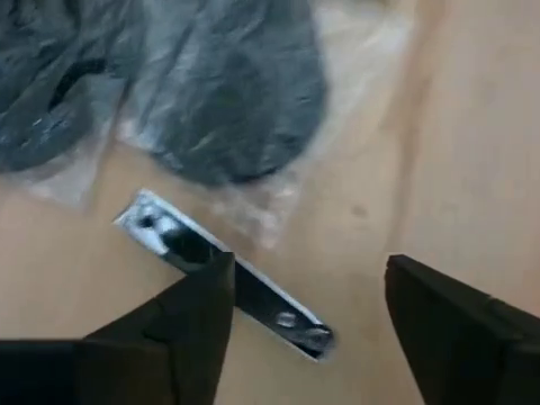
[request] Measuring in pixels up from the bottom edge of the photo, is the silvery metal strip @ (263, 304) at a lesser height than the black discs @ (215, 83)?
[reply] yes
[request] Viewed upside down, would the black discs @ (215, 83) look lower in the photo than the silvery metal strip @ (263, 304)?
[reply] yes
